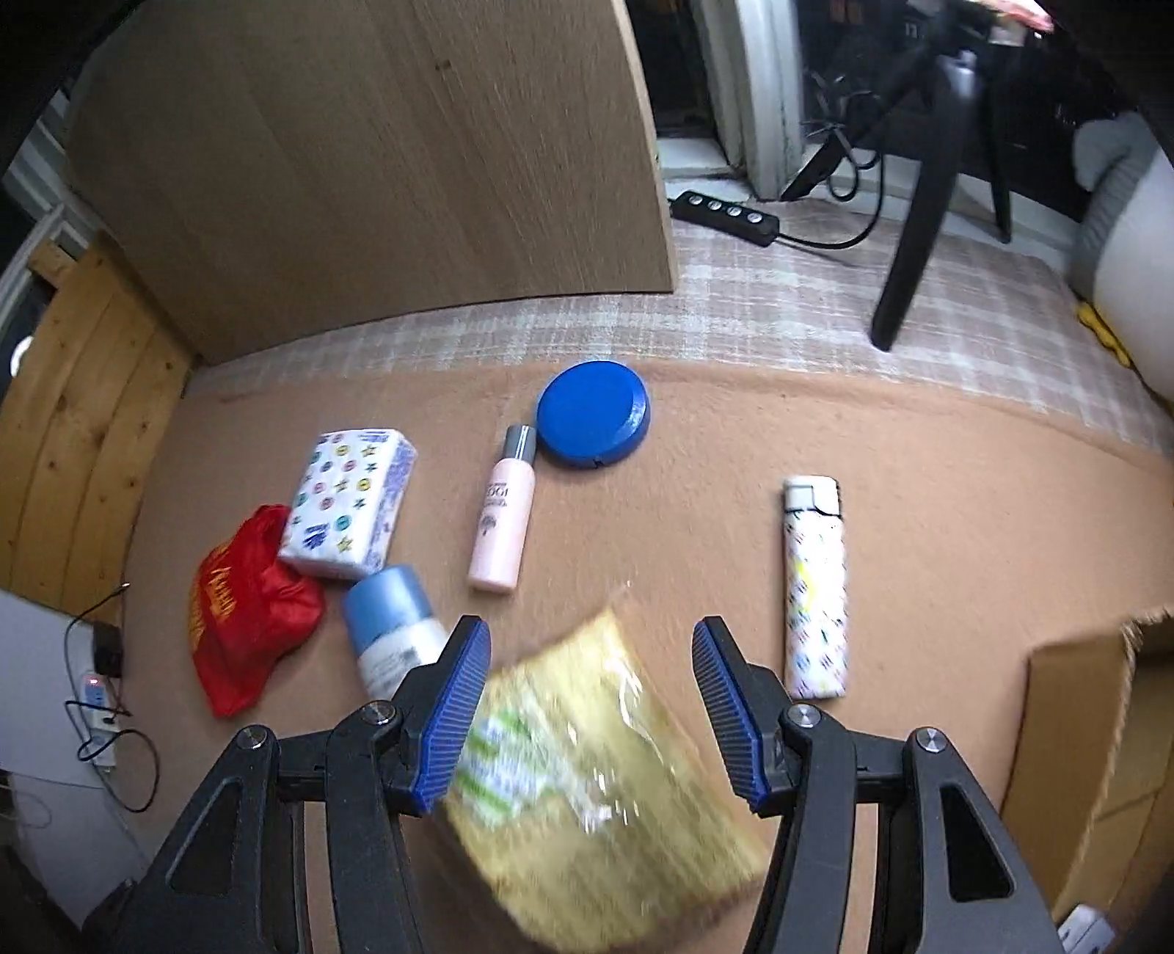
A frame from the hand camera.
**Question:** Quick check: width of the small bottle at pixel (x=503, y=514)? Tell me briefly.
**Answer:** Something like 20 millimeters.

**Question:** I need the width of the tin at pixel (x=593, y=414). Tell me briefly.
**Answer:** That'd be about 51 millimeters.

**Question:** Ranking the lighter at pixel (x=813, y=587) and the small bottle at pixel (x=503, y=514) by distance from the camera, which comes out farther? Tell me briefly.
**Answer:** I think the small bottle.

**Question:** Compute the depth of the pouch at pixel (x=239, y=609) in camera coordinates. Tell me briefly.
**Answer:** Somewhere near 180 millimeters.

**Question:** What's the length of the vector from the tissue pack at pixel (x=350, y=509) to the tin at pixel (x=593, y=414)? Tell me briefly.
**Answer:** Straight line: 119 millimeters.

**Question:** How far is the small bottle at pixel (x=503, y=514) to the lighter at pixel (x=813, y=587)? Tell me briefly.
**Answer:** 122 millimeters or so.

